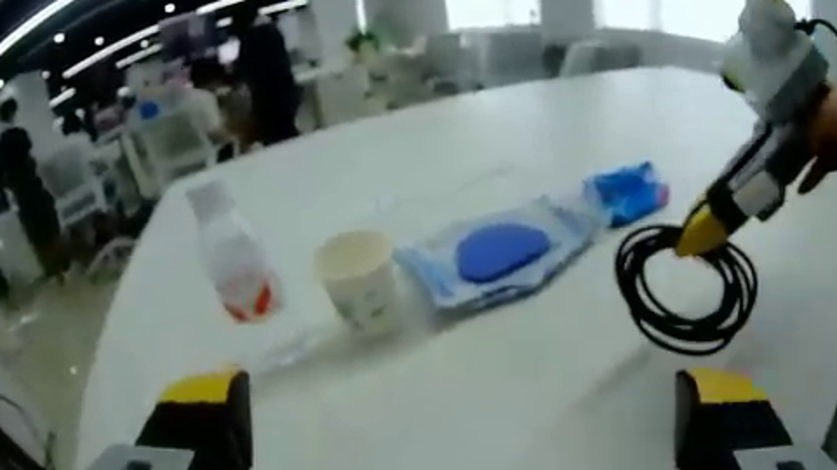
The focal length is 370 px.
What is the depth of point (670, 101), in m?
0.976
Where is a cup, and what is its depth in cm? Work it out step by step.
Position in the image: (354, 258)
Edges: (350, 231), (365, 333)
Size in the image = sqrt((365 - 350)^2 + (333 - 231)^2) = 103 px
True size ≈ 9.0 cm
Distance = focal length * true size / size in the image = 370 * 9.0 / 103 = 32.3 cm
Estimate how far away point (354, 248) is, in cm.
31.1
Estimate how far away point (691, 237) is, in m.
0.227
